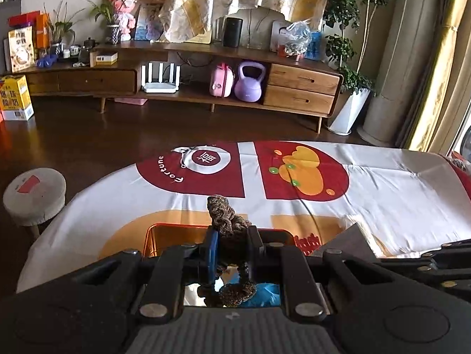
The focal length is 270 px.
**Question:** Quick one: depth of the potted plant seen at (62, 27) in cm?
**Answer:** 151

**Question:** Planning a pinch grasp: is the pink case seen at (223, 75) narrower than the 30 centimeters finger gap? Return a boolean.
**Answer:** True

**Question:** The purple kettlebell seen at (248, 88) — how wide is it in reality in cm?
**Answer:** 15

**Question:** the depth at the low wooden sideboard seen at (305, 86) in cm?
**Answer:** 166

